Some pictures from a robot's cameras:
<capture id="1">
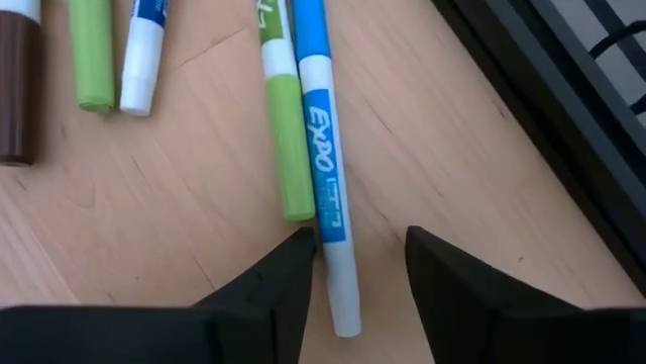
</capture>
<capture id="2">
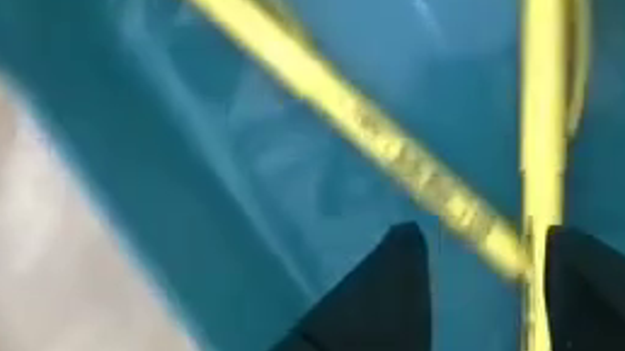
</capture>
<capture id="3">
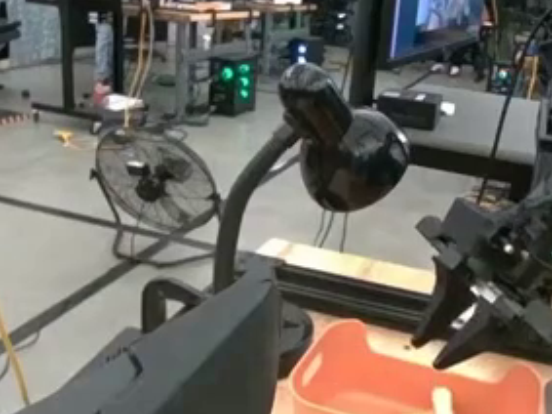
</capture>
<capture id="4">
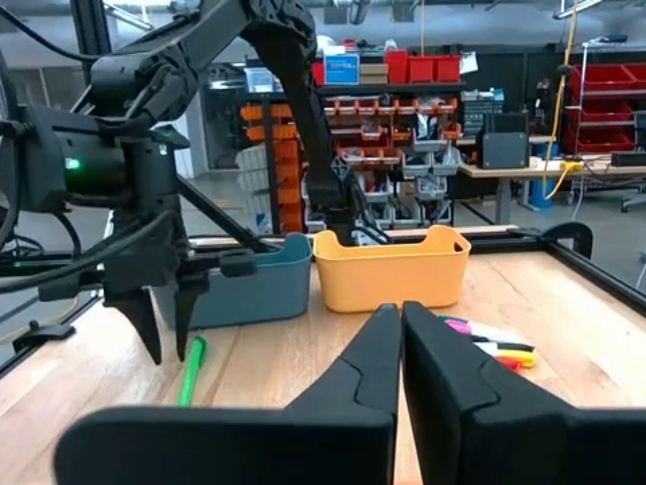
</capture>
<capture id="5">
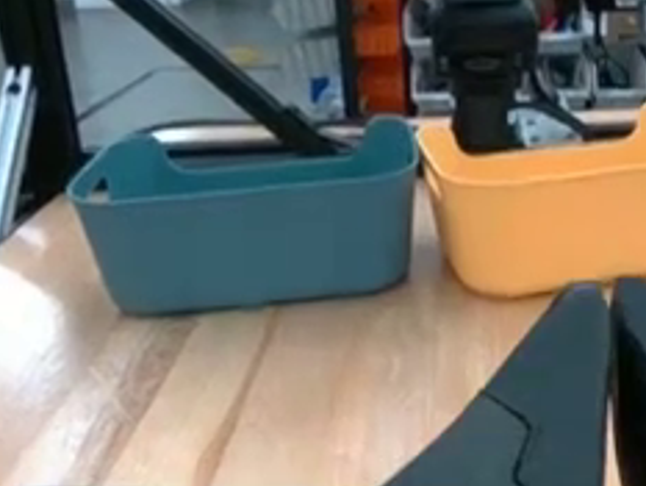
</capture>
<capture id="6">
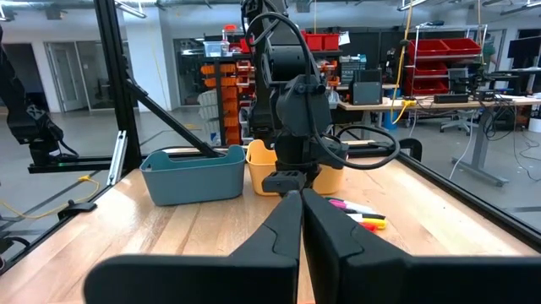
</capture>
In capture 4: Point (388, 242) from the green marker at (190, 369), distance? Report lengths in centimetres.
The distance is about 43.2 centimeters.
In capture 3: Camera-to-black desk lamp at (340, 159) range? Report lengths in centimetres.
67.1 centimeters from the camera.
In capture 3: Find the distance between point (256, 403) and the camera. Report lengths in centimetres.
Approximately 9.5 centimeters.
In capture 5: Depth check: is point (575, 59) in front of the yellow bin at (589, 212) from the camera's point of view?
Nope.
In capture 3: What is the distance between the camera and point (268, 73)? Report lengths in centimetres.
About 603.4 centimeters.
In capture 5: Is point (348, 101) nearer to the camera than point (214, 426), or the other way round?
Point (214, 426).
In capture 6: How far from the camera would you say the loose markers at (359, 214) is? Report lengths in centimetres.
Around 46.7 centimeters.
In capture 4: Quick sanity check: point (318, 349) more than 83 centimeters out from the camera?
Nope.
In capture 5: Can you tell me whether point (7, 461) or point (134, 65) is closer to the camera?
Pretty sure it's point (7, 461).
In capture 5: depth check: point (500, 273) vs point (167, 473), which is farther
Point (500, 273).
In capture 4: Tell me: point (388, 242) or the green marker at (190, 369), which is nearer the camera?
The green marker at (190, 369) is closer to the camera.
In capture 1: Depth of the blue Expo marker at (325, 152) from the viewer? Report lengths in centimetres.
Somewhere near 9.9 centimeters.
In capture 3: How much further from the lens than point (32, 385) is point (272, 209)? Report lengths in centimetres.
Estimated 136.1 centimeters.
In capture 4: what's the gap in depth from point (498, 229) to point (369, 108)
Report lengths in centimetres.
Point (369, 108) is 143.6 centimeters farther back.
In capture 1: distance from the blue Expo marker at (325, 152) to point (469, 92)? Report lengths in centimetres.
Just about 5.9 centimeters.
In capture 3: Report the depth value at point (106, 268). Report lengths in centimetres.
That's 279.1 centimeters.
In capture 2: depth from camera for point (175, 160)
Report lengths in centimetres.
It's about 21.5 centimeters away.
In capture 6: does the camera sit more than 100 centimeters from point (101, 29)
Nope.
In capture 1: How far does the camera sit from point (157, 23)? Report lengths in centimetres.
Roughly 10.1 centimeters from the viewpoint.
